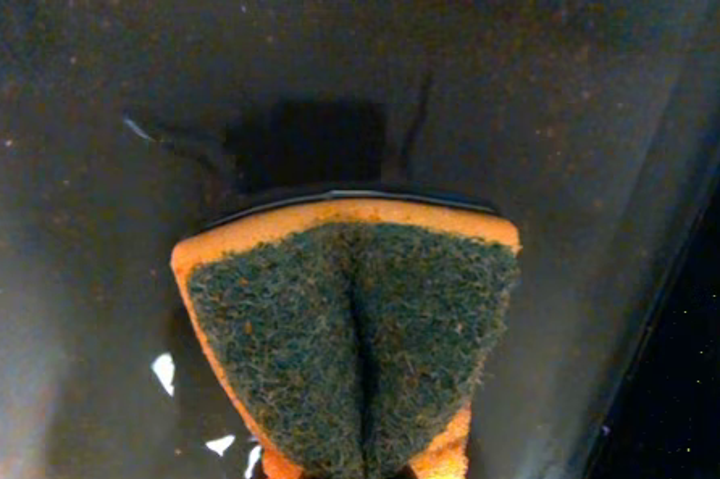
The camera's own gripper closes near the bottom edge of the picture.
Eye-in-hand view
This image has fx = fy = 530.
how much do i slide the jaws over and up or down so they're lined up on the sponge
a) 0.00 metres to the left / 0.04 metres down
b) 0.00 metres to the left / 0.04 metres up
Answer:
b
